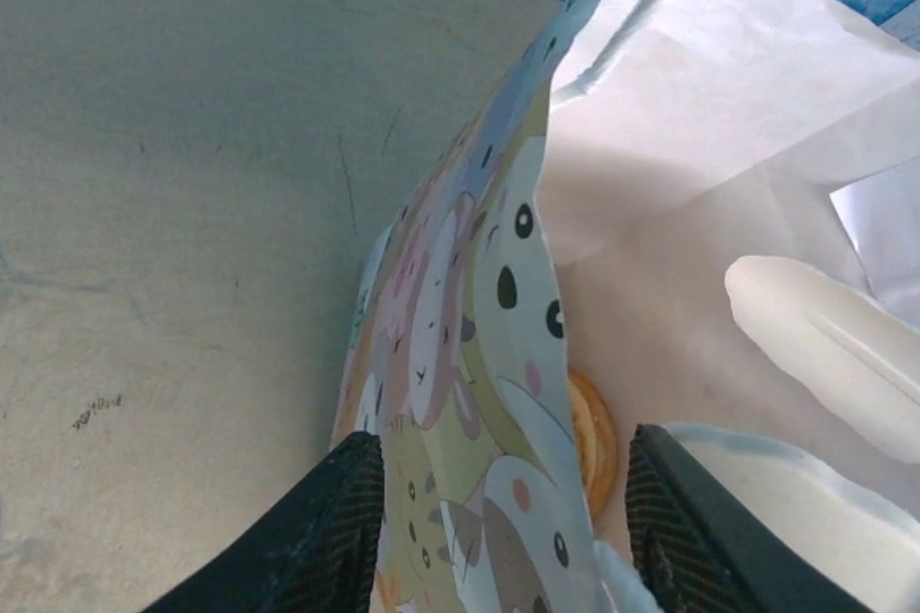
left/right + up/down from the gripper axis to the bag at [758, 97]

right: 8.3 centimetres / up: 2.4 centimetres

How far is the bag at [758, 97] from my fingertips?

about 15.8 centimetres

